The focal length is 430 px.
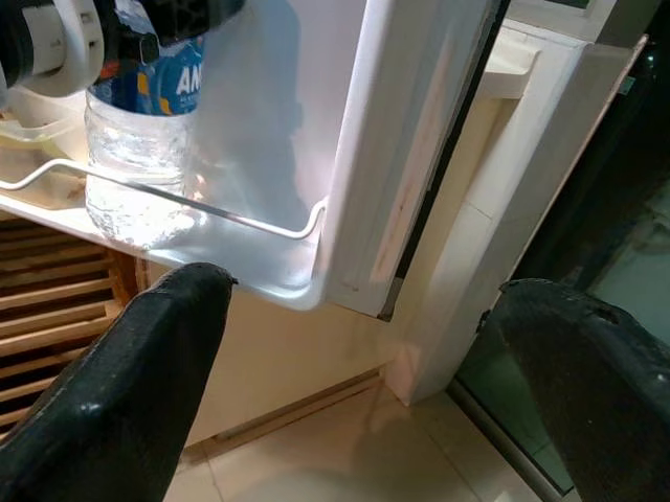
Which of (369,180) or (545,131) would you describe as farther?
(545,131)

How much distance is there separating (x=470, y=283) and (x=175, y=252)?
652 mm

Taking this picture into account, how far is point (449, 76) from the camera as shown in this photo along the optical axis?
25.6 cm

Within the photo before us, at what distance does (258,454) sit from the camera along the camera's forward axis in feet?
2.806

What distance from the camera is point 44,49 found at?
0.181 meters

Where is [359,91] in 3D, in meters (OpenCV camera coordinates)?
(0.012, -0.080, 0.218)

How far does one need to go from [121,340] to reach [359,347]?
85.3 centimetres

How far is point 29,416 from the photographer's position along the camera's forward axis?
0.056 metres

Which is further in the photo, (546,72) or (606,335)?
(546,72)

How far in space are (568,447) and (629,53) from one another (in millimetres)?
768

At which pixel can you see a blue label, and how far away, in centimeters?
[179,82], 24.5 centimeters

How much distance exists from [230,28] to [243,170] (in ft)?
0.298

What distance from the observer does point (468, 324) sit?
92.7 cm

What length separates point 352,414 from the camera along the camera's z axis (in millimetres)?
939

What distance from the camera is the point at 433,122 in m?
0.273

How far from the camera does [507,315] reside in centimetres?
9.6

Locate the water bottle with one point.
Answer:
(138, 157)

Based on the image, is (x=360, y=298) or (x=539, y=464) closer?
(x=360, y=298)

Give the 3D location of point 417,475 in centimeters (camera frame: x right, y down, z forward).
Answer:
(16.7, 46.4, 87.2)
